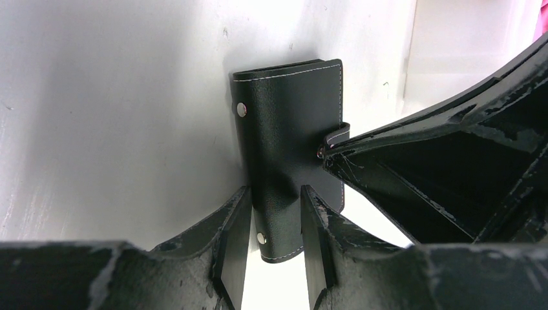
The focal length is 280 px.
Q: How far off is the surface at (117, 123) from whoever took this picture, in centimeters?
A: approx. 10 centimeters
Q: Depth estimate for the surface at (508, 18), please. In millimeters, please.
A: approx. 207 millimeters
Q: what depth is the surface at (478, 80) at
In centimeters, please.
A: approx. 22 centimeters
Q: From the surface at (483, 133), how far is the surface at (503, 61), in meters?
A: approx. 0.18 meters
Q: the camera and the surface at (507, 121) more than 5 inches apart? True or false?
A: false
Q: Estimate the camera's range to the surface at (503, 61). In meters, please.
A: approx. 0.21 meters
